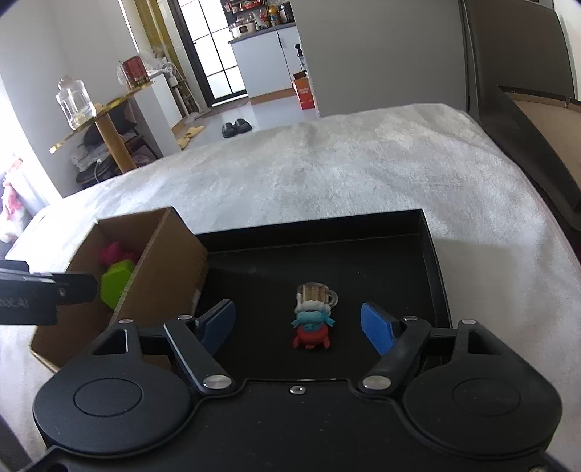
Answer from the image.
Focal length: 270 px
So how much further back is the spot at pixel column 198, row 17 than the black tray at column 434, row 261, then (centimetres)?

191.2

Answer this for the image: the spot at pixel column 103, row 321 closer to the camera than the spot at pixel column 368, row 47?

Yes

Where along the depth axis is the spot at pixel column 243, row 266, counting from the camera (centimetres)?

30.0

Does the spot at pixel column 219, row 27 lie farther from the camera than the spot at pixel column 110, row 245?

Yes

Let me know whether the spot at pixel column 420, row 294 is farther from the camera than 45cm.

No

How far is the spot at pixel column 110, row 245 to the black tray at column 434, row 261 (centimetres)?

36.0

